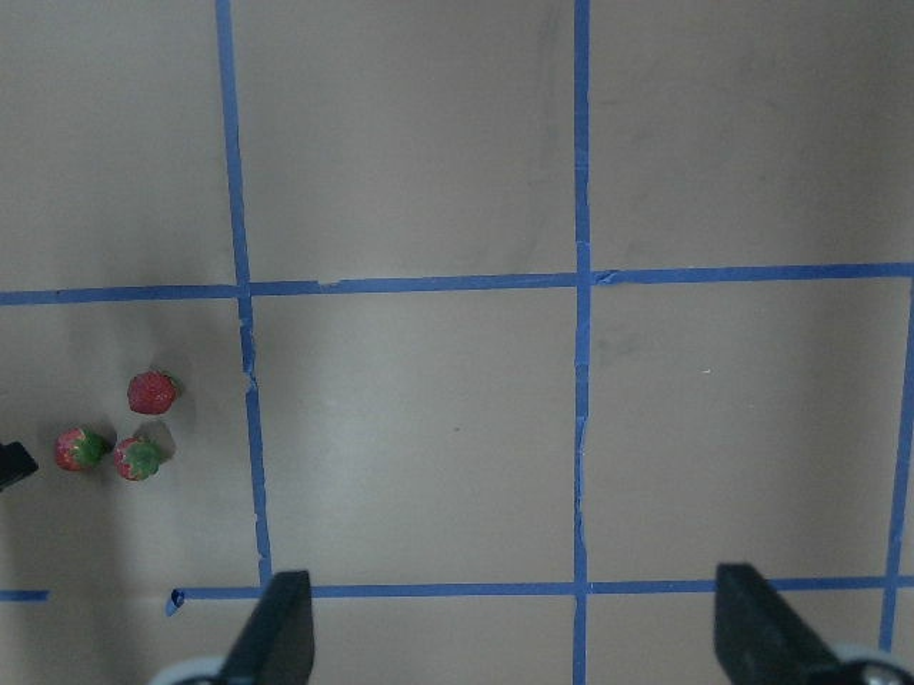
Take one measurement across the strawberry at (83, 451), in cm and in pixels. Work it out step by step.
Real size ≈ 3.0 cm
Edge pixels: (83, 428), (83, 470)
Size in the image = 470 - 428 = 42 px
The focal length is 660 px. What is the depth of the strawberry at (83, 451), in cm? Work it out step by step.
Depth = focal length × real size / size in the image = 660 × 3.0 / 42 = 47.1 cm
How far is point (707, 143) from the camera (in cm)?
45.3
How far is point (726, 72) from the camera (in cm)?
44.6
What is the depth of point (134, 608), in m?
0.52
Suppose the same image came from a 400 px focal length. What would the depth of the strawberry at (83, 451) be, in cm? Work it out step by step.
Depth = focal length × real size / size in the image = 400 × 3.0 / 42 = 28.6 cm
